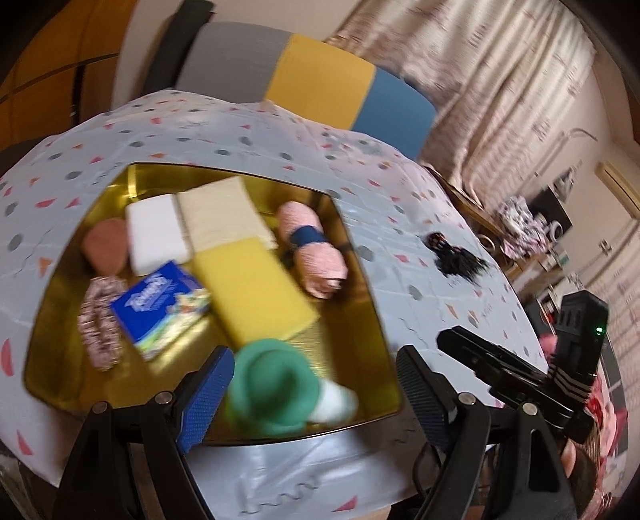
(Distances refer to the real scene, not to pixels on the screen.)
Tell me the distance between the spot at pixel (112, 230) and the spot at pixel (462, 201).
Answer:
Approx. 126.9 cm.
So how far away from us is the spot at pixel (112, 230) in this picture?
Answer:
Approx. 16.2 cm.
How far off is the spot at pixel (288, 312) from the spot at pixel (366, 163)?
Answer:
Approx. 67.3 cm.
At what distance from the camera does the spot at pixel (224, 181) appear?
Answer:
Approx. 26.7 cm.
